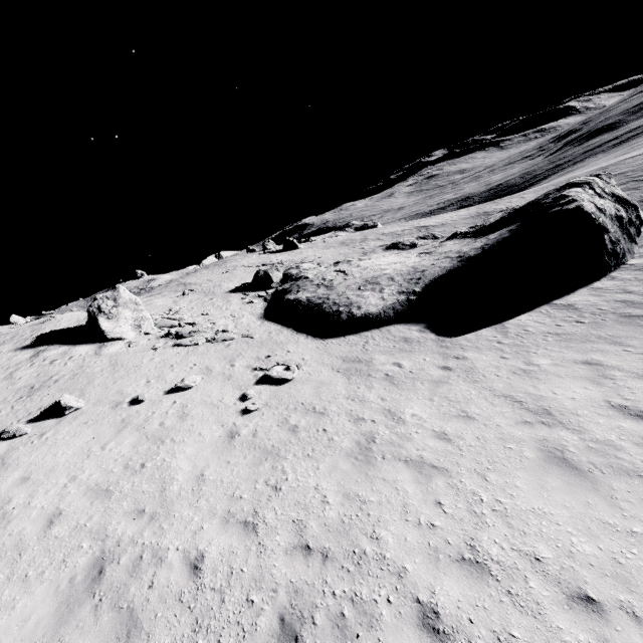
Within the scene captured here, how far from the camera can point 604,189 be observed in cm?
2080

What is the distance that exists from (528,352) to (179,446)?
12.2m

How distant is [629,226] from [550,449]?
21.0m

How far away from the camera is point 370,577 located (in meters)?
5.11

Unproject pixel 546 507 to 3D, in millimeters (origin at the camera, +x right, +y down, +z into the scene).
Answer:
(3910, 3245, 5598)

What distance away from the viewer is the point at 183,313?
23.2 metres

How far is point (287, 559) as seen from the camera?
5715 millimetres

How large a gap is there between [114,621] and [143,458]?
4.48m

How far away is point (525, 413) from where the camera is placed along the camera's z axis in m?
8.23

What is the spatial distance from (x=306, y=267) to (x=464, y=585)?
30.2m

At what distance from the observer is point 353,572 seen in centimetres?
525

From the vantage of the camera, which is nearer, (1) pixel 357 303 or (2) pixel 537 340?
(2) pixel 537 340

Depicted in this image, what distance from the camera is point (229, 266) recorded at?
51406 millimetres

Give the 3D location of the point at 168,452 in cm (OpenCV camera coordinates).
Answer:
(-448, 383, 940)

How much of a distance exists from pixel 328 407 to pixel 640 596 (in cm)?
750

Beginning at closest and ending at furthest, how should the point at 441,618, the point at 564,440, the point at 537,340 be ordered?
the point at 441,618 < the point at 564,440 < the point at 537,340

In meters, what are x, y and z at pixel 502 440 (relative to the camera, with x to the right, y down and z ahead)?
(4.20, 2.75, 7.44)

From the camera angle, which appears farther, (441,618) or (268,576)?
(268,576)

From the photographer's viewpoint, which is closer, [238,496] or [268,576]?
[268,576]

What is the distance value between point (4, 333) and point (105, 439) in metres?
19.6

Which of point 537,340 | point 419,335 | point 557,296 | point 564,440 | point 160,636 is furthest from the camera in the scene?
point 557,296

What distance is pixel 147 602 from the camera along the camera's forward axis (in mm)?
5430

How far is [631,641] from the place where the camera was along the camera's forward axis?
375 cm
